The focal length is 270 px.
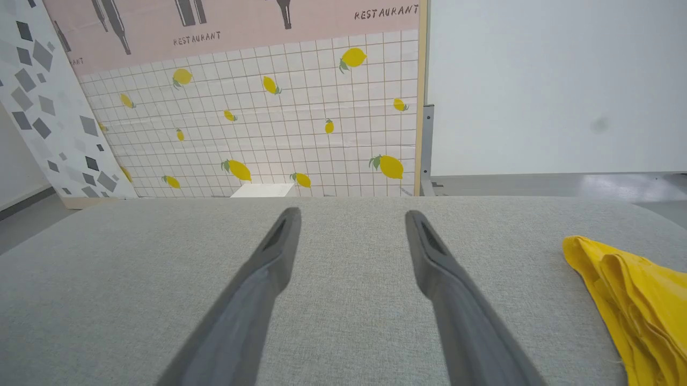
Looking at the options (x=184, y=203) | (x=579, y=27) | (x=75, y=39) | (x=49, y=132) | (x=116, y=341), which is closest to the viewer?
(x=116, y=341)

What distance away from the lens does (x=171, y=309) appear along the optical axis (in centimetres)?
26.7

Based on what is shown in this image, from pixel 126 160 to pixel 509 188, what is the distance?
5.354 feet

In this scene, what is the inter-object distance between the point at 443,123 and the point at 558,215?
711 millimetres

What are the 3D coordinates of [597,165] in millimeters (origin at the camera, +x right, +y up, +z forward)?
(957, 98, 976)

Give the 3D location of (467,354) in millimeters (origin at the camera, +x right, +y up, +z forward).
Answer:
(27, -35, 57)

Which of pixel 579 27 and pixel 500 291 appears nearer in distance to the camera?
pixel 500 291

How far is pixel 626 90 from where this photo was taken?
2.765ft

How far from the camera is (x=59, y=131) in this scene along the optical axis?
1.115 meters

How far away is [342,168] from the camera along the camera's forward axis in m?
0.972

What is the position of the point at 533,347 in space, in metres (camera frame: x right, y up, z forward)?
(0.148, -0.122, 0.202)

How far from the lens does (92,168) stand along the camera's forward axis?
1.192 metres

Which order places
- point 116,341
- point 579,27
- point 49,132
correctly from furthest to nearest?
1. point 49,132
2. point 579,27
3. point 116,341

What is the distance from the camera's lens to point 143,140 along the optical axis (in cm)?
106.3

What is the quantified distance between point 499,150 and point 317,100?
715 millimetres

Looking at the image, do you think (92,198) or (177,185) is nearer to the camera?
(177,185)

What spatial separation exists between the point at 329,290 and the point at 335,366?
0.244 feet

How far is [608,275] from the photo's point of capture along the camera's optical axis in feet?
0.737

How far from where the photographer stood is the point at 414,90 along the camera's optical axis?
31.72 inches

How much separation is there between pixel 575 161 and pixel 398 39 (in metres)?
0.822

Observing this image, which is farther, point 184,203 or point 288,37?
point 288,37

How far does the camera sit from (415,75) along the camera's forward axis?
78.5 cm

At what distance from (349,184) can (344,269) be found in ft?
2.339
